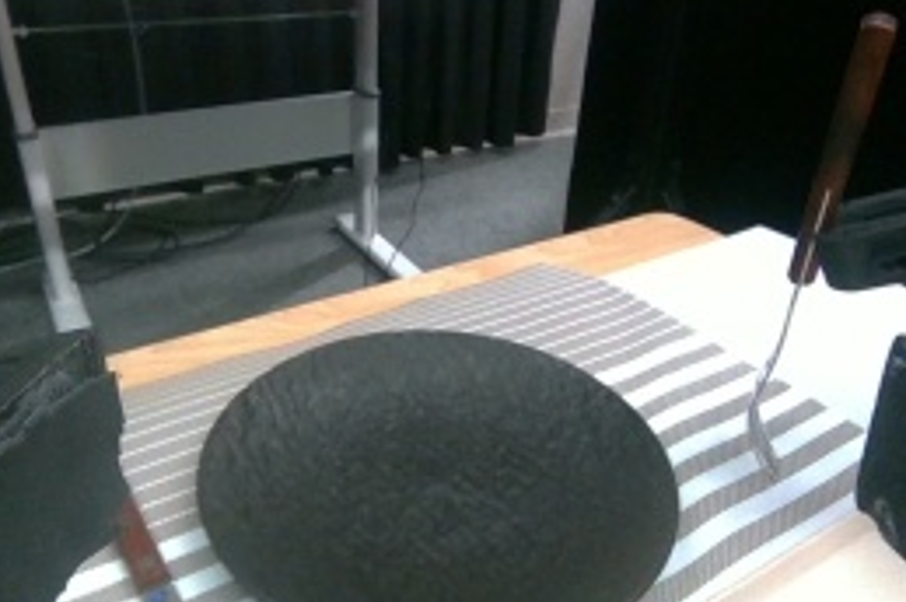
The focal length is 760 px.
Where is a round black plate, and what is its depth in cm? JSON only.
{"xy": [439, 495], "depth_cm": 34.0}
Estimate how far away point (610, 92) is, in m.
1.501
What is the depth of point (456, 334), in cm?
42.7
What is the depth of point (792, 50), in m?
1.193
